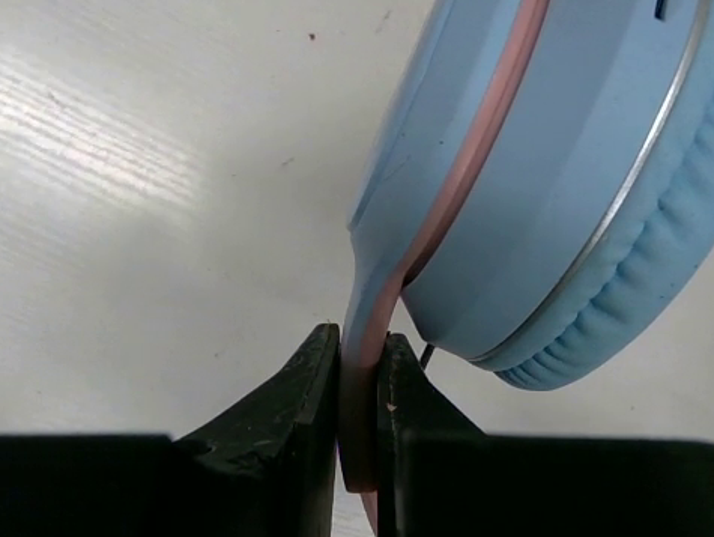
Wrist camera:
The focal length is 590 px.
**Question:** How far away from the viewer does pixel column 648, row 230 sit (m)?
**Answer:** 0.09 metres or so.

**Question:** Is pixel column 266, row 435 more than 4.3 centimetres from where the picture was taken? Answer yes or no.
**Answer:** yes

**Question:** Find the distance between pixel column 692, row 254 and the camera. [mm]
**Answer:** Roughly 94 millimetres.

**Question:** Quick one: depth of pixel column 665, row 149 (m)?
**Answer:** Looks like 0.09 metres.

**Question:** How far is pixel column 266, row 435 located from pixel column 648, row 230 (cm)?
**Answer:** ~7 centimetres

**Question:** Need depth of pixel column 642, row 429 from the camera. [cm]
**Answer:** Close to 44 centimetres.

